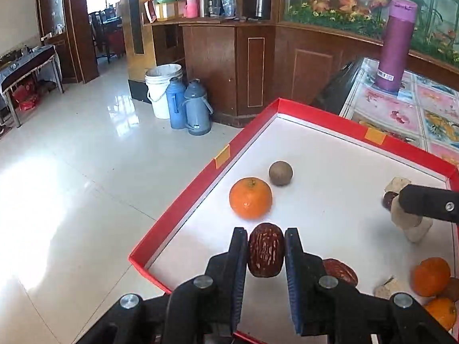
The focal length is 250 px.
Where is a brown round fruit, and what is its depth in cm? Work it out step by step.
Location: (280, 173)
Edge pixels: (281, 161), (281, 186)
Size in pixels = 186 - 161 = 25 px
Real size ~ 2.3 cm
Depth = focal length * real size / size in pixels = 250 * 2.3 / 25 = 23.0 cm
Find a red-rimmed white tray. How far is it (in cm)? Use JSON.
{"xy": [344, 163], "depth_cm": 26.7}
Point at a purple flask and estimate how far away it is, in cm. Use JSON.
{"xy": [402, 15], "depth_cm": 37.4}
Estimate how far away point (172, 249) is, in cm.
17.4
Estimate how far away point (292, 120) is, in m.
0.32
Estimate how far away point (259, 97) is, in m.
1.59
